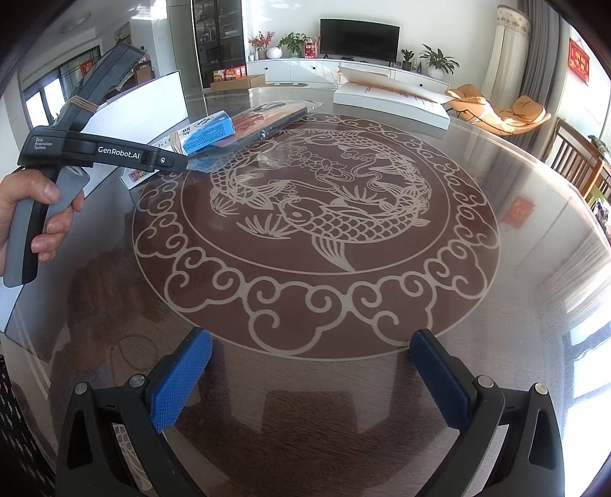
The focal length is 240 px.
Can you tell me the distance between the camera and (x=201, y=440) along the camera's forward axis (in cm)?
8.1

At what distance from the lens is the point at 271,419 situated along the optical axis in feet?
0.30

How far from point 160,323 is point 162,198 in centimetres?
13.3

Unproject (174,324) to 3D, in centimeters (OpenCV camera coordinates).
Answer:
(-8.0, 3.7, 11.9)

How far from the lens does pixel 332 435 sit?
0.09 metres

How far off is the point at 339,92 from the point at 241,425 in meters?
0.46

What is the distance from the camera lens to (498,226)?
0.17 m

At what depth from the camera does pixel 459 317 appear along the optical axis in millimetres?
121

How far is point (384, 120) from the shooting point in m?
0.31

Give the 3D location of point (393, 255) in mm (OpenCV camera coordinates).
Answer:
(55, -4, 149)

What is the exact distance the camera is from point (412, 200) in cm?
18.4

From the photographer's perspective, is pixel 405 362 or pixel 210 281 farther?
pixel 210 281

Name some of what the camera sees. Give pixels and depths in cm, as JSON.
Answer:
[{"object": "nail cream box", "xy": [208, 130], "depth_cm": 20.9}, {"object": "white box", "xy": [390, 101], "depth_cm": 31.7}, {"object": "bagged phone case", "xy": [267, 117], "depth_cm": 26.5}]

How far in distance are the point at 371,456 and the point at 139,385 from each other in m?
0.10

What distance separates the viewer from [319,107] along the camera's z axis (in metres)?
0.33

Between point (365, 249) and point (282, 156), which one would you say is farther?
point (282, 156)

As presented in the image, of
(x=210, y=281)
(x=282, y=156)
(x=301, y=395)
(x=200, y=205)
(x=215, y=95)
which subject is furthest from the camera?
(x=215, y=95)

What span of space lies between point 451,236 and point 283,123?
0.777 feet
